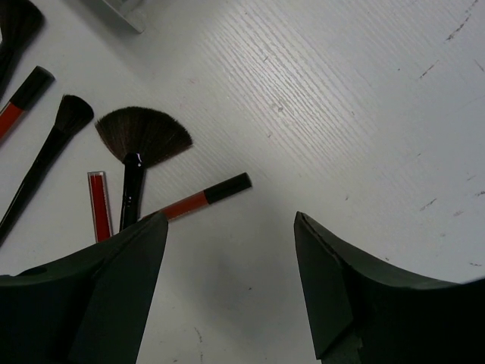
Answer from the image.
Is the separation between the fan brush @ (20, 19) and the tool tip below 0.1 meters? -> No
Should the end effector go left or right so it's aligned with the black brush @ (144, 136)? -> left
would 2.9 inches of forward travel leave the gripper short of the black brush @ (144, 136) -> Yes
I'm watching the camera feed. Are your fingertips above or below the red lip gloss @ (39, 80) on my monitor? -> Below
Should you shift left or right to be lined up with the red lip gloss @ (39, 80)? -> left
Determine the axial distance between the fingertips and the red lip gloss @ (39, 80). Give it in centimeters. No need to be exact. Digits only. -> 14
